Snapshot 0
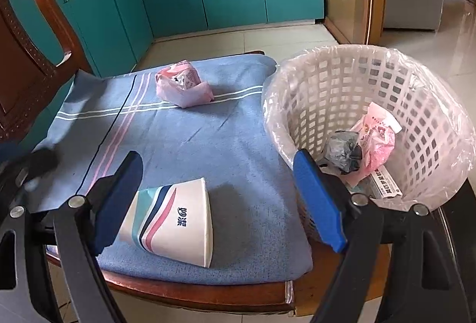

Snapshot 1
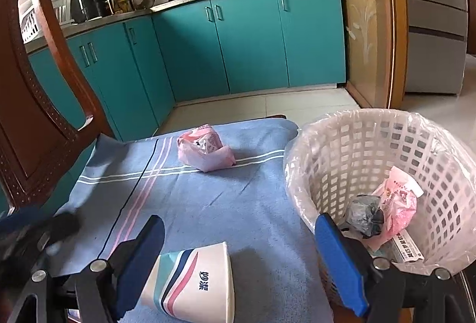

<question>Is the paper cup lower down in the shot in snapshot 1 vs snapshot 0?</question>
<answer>yes</answer>
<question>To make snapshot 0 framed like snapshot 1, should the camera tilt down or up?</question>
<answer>up</answer>
